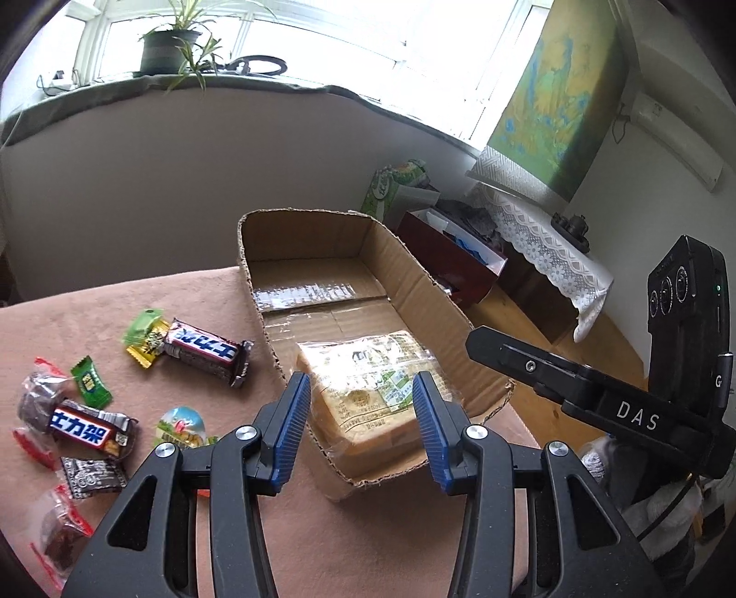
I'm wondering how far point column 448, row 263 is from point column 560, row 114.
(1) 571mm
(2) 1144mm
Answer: 2
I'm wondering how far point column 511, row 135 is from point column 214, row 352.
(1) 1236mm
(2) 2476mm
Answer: 1
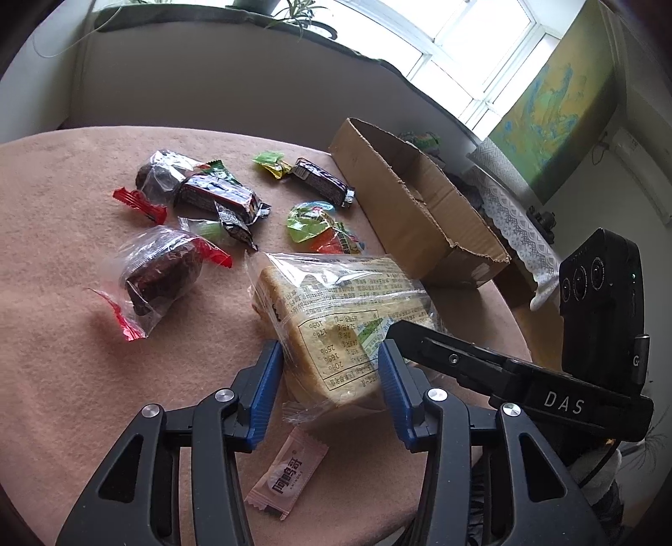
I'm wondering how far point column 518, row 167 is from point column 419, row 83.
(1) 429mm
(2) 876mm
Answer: 2
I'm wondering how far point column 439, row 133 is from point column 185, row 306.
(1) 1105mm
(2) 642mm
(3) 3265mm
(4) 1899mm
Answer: 1
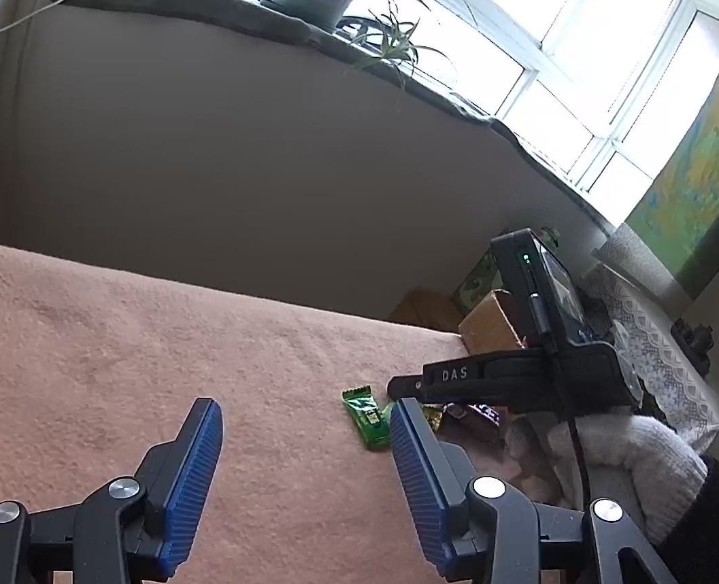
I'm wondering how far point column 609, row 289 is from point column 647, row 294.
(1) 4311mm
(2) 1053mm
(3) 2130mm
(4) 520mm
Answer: 4
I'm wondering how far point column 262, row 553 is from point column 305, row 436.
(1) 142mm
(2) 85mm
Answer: 2
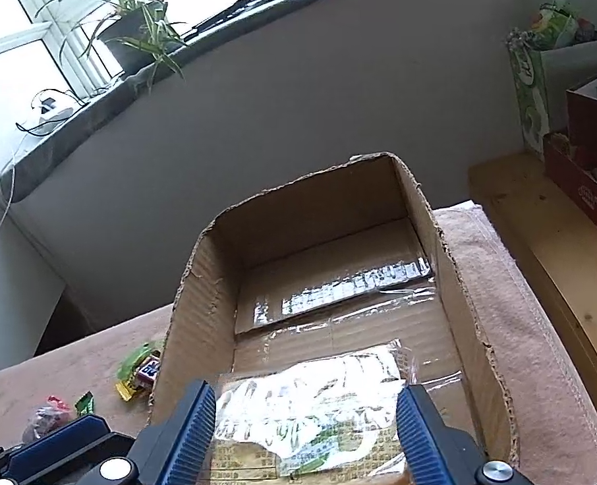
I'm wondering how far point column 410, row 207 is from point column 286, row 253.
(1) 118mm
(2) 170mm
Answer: 1
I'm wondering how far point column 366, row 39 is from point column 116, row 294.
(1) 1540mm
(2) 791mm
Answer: 2
